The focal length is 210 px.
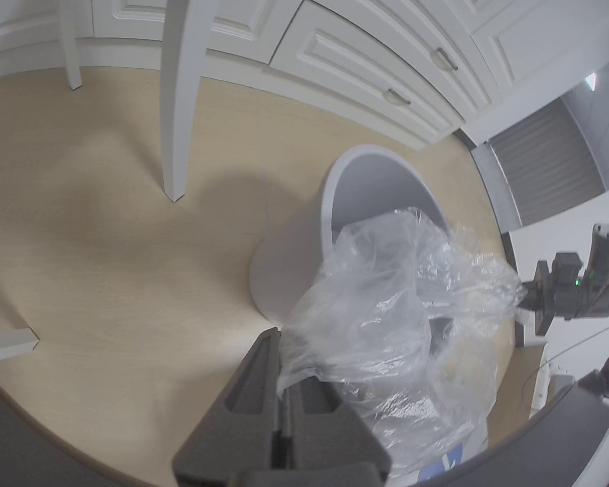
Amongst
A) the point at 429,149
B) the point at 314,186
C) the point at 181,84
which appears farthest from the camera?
the point at 429,149

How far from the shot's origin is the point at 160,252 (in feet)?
0.900

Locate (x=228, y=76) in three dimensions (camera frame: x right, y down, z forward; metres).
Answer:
(-0.177, -0.408, 0.398)

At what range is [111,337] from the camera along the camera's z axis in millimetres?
209

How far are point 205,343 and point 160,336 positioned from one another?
6.7cm

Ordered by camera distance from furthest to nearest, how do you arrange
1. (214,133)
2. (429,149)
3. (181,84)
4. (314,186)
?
(429,149)
(314,186)
(214,133)
(181,84)

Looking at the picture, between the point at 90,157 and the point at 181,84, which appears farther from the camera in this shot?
the point at 90,157

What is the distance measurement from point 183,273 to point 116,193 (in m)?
0.173

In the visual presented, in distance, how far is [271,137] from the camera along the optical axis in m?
0.442

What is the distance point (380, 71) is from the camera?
1.442 feet

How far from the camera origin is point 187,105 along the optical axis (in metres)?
0.145

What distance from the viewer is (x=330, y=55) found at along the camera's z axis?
38.3 centimetres

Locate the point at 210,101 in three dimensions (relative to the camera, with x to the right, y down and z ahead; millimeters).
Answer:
(-206, -320, 379)

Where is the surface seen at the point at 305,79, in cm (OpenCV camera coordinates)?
(1.4, -42.2, 45.1)

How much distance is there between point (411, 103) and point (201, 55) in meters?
0.706

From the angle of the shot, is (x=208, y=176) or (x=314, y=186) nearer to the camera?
(x=208, y=176)

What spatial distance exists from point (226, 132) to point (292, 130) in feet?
0.575

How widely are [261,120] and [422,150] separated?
0.892 metres

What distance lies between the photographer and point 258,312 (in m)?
0.337

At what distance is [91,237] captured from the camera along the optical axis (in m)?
0.218

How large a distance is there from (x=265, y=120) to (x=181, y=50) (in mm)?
392

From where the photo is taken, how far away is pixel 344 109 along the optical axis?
58.2cm

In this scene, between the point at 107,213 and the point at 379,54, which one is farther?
the point at 379,54
